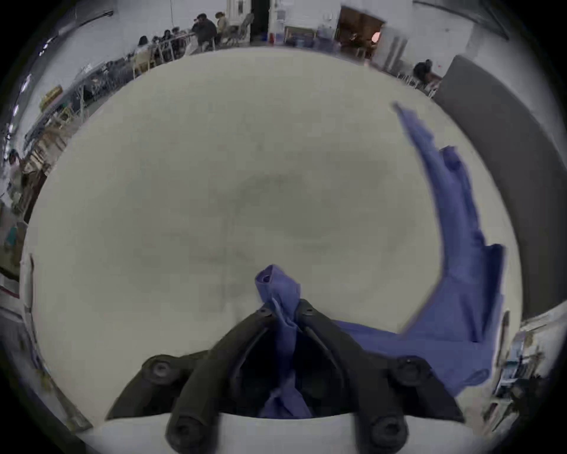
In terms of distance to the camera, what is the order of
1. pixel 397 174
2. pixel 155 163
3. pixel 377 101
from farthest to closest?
1. pixel 377 101
2. pixel 397 174
3. pixel 155 163

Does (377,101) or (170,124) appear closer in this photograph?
(170,124)

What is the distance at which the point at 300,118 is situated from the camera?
222 millimetres

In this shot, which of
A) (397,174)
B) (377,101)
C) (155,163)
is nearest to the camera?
(155,163)

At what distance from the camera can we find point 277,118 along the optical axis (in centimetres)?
21.7

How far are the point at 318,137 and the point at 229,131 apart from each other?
0.12 meters

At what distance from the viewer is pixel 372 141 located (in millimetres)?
228

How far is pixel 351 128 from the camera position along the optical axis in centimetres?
23.0

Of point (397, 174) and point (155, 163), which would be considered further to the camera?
point (397, 174)

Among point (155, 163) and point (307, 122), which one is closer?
point (155, 163)

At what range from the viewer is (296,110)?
0.23 m

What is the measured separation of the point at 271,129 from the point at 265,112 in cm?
4.1

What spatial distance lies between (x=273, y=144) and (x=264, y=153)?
2.0cm

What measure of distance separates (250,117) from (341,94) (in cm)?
22.7

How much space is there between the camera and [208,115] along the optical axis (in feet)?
0.68

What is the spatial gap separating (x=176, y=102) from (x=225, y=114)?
0.465ft

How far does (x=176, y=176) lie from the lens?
7.03 inches

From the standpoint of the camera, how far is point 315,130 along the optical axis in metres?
0.22

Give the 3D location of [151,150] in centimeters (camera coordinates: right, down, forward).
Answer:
(-19.7, -11.6, 18.2)

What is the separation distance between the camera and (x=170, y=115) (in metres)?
0.21

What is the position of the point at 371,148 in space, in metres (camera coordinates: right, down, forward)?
(0.137, -0.124, 0.223)

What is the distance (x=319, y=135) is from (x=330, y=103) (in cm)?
10.9

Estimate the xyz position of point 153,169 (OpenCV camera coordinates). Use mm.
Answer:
(-177, -79, 176)
